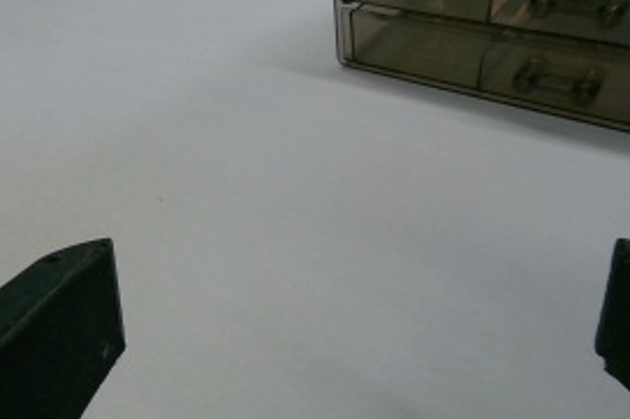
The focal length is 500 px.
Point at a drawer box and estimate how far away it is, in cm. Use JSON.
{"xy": [587, 79], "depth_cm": 21.5}
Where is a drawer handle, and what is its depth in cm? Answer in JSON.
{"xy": [607, 8], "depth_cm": 19.3}
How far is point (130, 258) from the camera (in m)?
0.203
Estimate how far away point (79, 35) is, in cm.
36.1
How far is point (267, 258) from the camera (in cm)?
19.5
